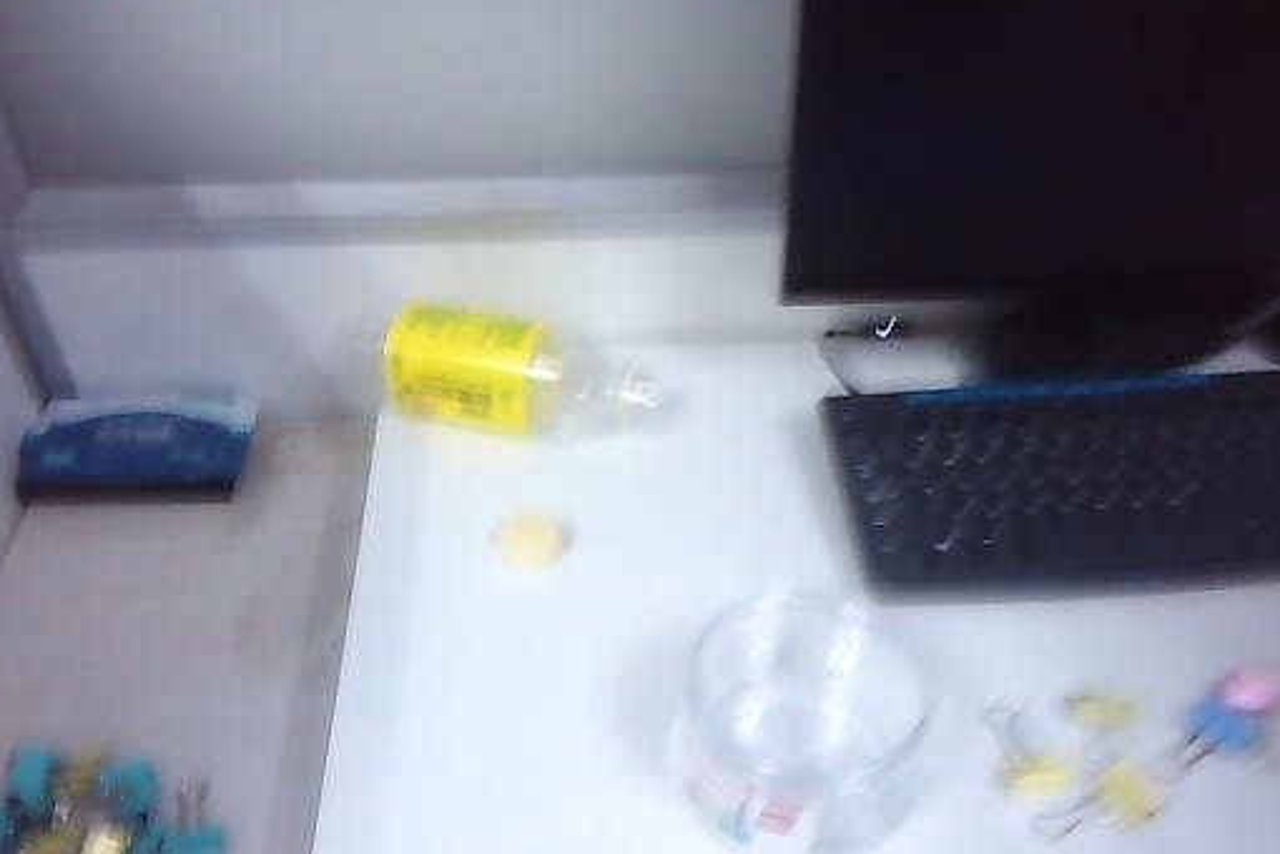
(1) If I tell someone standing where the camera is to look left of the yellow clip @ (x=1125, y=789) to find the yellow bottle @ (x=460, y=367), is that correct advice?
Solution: Yes.
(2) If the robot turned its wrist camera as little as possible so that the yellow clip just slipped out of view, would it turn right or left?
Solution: Left.
